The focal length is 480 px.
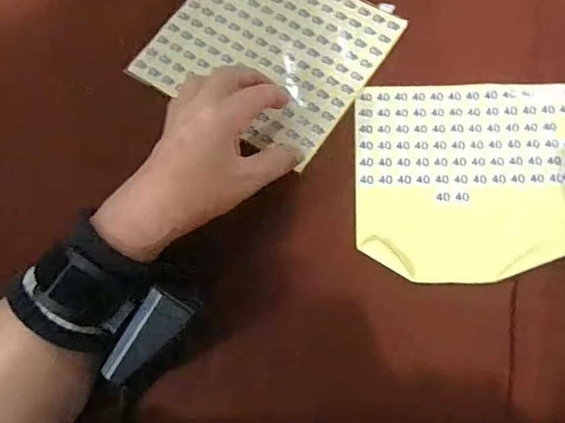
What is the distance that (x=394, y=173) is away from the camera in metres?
0.35

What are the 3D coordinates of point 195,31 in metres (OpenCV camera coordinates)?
(-0.069, -0.147, 0.410)

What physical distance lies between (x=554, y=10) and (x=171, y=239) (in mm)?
361

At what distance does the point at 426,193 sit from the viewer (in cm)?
34.3

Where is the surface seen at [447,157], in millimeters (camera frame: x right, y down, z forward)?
(125, -41, 351)

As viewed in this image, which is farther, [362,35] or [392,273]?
[362,35]

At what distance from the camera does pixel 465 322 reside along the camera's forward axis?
314 mm

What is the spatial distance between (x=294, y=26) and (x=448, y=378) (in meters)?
0.30

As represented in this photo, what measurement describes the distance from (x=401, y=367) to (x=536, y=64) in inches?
10.64

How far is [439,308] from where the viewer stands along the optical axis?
31.8cm

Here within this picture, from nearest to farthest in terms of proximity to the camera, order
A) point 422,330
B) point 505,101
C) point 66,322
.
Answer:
point 66,322
point 422,330
point 505,101

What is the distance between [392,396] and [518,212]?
0.519ft

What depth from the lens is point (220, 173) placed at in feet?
0.99

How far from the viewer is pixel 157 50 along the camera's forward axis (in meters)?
0.40

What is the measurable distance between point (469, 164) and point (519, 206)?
4.8cm

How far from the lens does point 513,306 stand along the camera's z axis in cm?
31.0

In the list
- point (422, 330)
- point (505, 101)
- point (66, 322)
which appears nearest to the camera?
point (66, 322)

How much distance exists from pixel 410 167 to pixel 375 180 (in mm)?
29

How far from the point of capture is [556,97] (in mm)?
351

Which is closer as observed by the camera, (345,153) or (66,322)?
(66,322)

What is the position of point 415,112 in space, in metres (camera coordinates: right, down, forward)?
(0.104, -0.077, 0.366)

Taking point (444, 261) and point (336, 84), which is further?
point (336, 84)

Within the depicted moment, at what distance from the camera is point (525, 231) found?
12.67 inches
